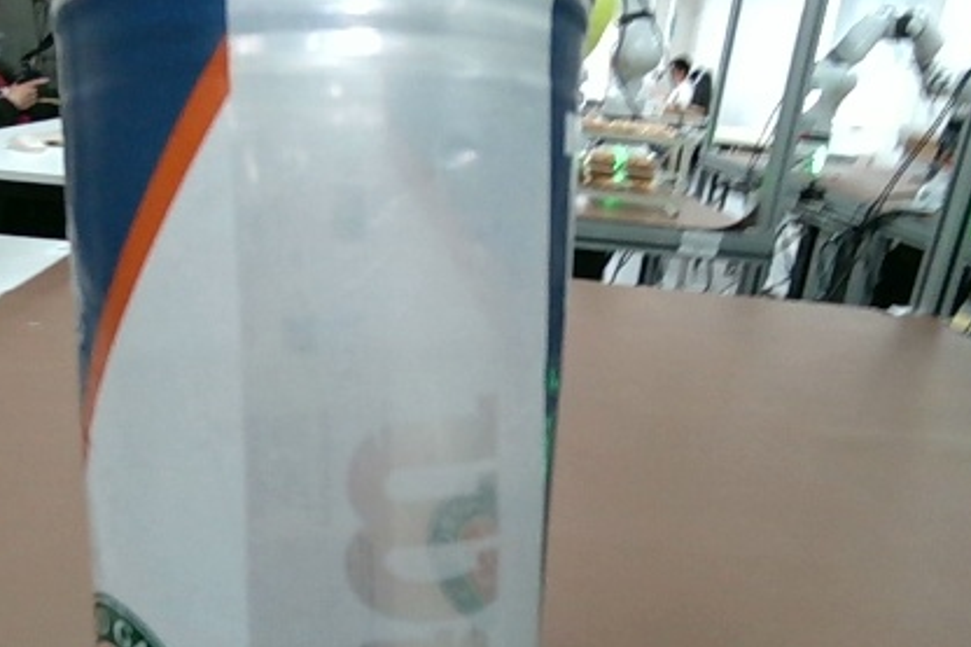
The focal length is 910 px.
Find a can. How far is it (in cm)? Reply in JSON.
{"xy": [320, 82], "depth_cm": 9.4}
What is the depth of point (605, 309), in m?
1.156
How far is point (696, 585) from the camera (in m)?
0.546
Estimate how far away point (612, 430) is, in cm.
76.8
